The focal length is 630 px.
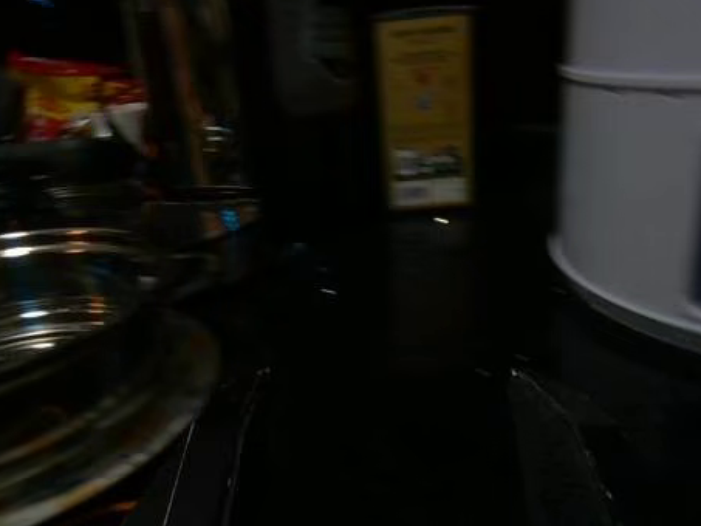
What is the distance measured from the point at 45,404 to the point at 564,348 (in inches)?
8.32

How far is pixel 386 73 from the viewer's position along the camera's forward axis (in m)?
0.469

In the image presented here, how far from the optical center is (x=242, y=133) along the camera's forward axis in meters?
0.425

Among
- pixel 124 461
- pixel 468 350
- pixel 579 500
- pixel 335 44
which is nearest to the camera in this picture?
pixel 579 500

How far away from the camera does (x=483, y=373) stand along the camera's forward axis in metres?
0.268

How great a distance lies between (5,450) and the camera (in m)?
0.195

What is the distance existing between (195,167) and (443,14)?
20.6 cm

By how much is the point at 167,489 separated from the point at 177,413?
17.1 centimetres

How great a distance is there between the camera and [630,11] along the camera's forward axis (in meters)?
0.256

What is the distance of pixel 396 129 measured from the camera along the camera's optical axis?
1.582ft

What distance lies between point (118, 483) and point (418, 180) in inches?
13.46

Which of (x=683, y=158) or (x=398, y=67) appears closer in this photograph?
(x=683, y=158)

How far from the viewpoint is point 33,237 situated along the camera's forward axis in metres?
0.297

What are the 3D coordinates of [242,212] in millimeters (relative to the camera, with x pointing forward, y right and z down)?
(419, -72, -33)

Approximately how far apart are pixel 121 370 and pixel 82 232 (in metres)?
0.101

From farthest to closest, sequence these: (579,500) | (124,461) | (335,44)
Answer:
(335,44) → (124,461) → (579,500)

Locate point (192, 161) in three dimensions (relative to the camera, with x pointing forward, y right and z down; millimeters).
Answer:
(444, -111, -71)

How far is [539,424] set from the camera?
0.316 ft

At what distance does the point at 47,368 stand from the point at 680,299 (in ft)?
0.802

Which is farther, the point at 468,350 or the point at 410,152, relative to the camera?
the point at 410,152

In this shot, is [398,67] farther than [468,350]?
Yes

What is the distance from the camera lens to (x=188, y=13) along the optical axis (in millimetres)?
394

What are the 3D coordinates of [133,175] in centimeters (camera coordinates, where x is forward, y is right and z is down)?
(60.3, -20.7, -8.4)
